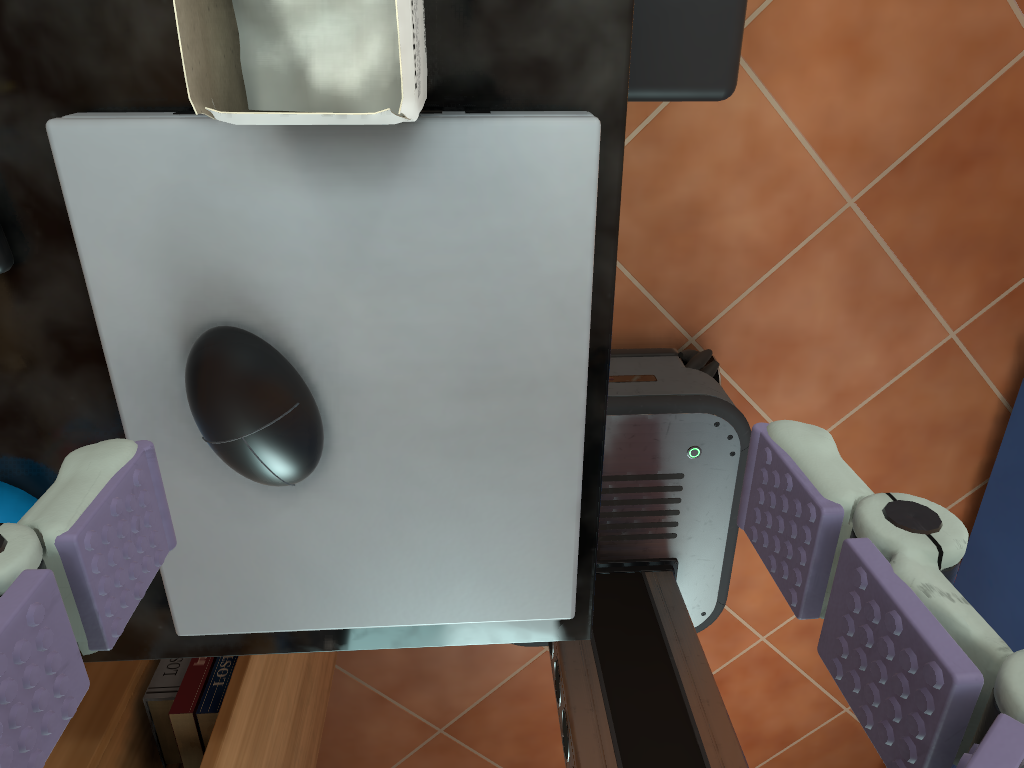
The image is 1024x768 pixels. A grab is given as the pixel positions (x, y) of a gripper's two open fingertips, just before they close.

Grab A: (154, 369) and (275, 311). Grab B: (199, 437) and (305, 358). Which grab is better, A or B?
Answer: B

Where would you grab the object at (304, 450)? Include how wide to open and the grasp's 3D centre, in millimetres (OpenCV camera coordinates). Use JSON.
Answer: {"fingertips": [[186, 422], [330, 387]], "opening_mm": 84, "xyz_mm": [-142, 12, 416]}

